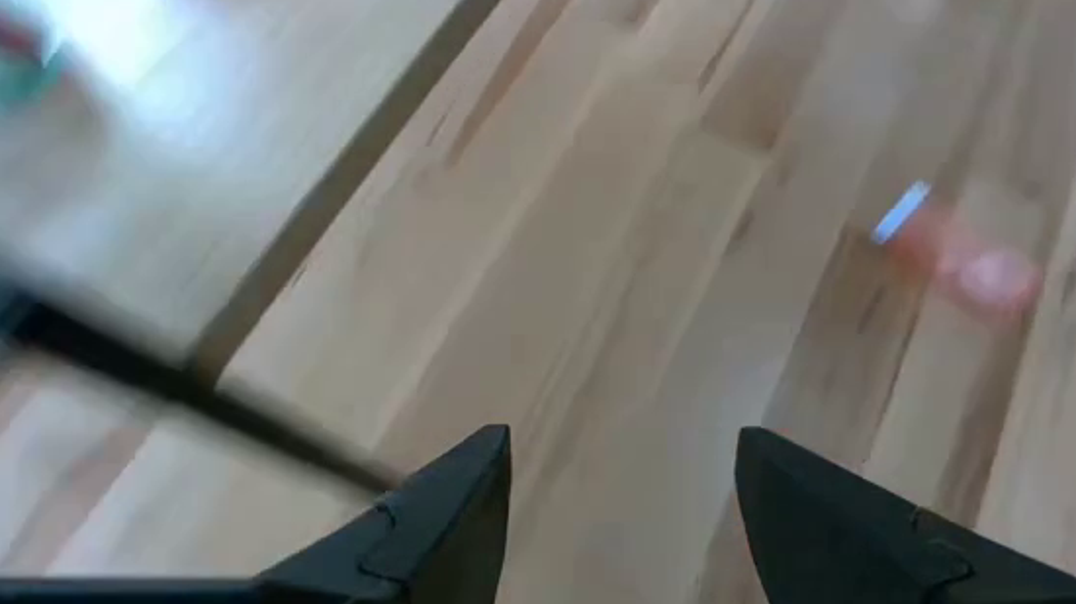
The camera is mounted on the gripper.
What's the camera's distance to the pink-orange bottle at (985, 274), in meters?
I'd estimate 0.27 meters.
